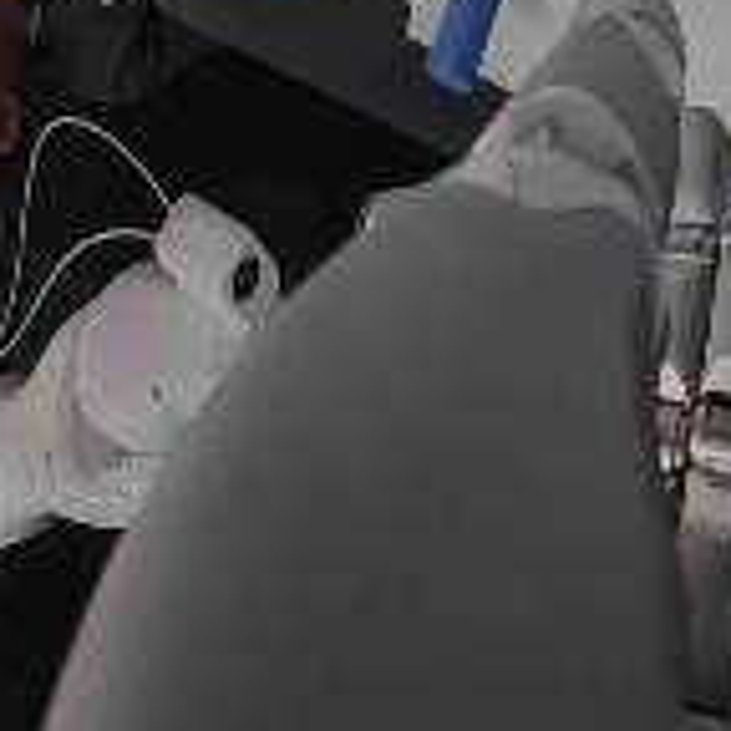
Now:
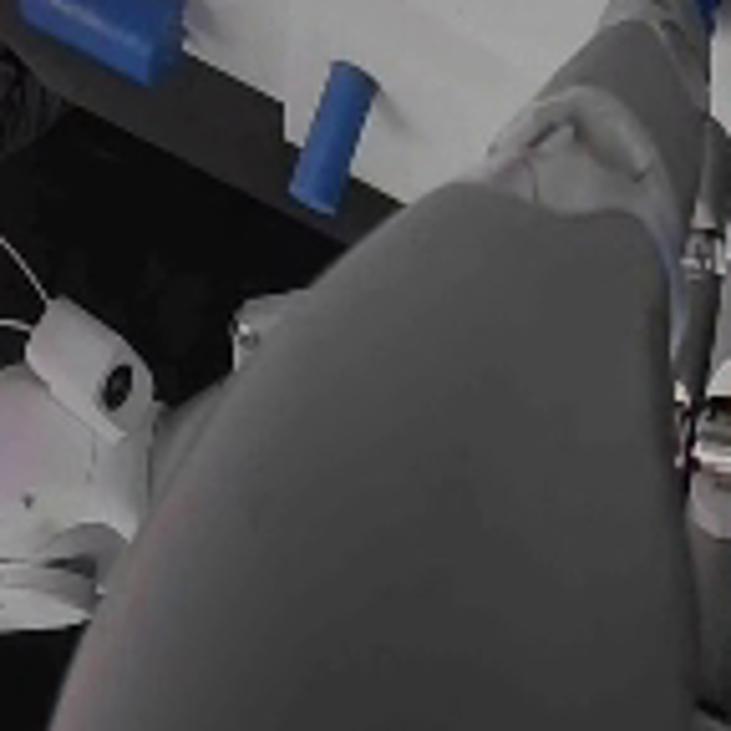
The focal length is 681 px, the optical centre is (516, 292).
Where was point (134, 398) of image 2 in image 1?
[261, 291]
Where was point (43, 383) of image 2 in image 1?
[170, 278]
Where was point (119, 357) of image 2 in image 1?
[246, 251]
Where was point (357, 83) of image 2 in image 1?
out of view
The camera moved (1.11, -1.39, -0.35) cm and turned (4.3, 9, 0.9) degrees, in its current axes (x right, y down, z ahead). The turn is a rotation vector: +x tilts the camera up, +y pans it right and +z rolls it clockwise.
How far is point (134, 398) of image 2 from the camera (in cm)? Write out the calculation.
Match in image 1: (261, 291)
Lens distortion: too large to triangulate
Estimated depth ≈ 28.7 cm
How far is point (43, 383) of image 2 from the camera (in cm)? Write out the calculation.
Match in image 1: (170, 278)
Lens distortion: too large to triangulate
Estimated depth ≈ 27.3 cm
